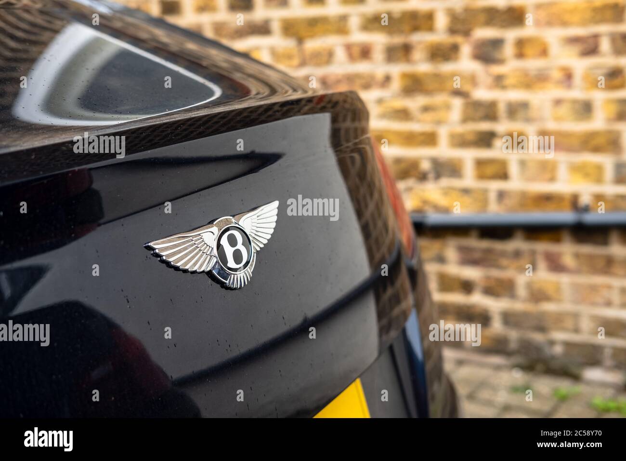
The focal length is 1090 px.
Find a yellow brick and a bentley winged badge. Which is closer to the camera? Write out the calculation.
Yellow brick: pixel (531, 78), depth ≈ 290.6 cm
Bentley winged badge: pixel (221, 246), depth ≈ 127.9 cm
Comparison: 127.9 < 290.6
Answer: bentley winged badge
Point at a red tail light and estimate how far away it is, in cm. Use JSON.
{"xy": [396, 204], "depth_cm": 173.6}
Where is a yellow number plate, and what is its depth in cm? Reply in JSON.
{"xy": [347, 404], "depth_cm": 140.8}
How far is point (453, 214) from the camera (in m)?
3.10
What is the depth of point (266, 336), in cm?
131.3
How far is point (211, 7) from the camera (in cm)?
321.0
